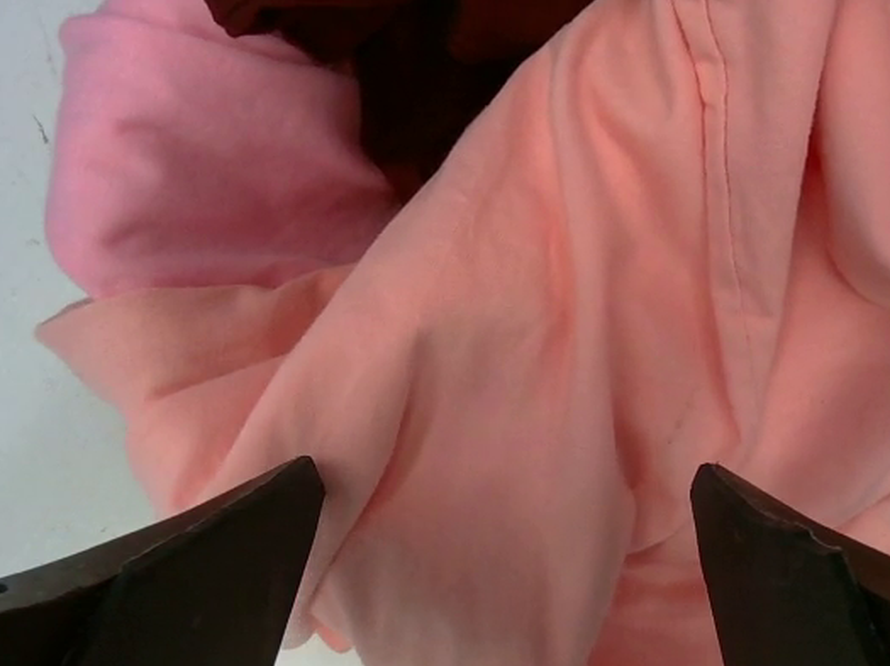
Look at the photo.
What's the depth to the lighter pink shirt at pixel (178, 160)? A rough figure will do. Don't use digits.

fifteen centimetres

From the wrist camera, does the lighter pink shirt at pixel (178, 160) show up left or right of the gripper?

left

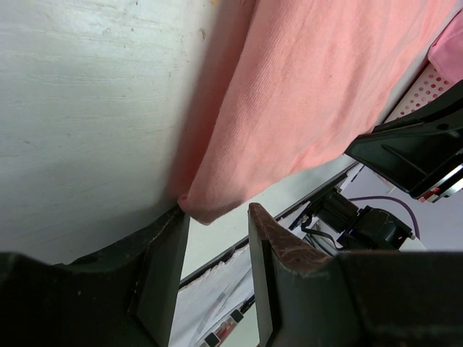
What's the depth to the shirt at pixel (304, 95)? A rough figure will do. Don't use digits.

thirteen centimetres

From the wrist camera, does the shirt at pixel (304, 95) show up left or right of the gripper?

right

